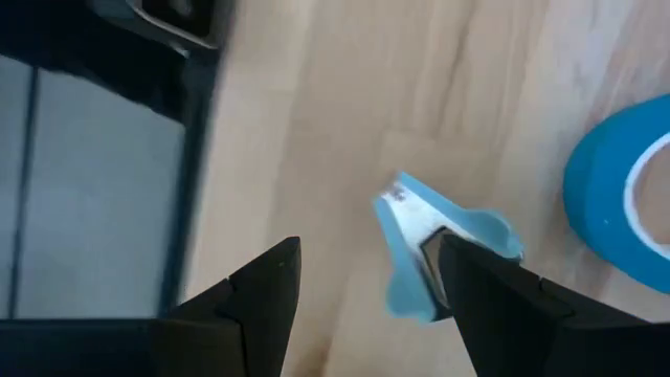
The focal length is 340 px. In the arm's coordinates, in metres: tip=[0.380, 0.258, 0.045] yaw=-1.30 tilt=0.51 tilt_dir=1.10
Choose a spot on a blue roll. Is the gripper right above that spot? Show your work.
Blue roll: pixel (615, 150)
Going straight down, the gripper lands at: (390, 235)
Gap right in the picture ≈ 0.071 m
Gap up in the picture ≈ 0.031 m
Picture right, in the arm's axes = (cos(yaw), sin(yaw)) = (cos(-1.30), sin(-1.30)) = (0.267, -0.964)
Picture up, in the arm's axes = (-sin(yaw), cos(yaw)) = (0.964, 0.267)
Move = gap right · picture right + gap up · picture up = 0.071 · (0.267, -0.964) + 0.031 · (0.964, 0.267) = (0.049, -0.060) m
Goal = tip + move = (0.380, 0.258) + (0.049, -0.060) = (0.429, 0.198) m
Distance to move = √(0.049² + (-0.060)²) = 0.077 m
Lined up (within 0.02 m)? 0.077 ≥ 0.02, so no
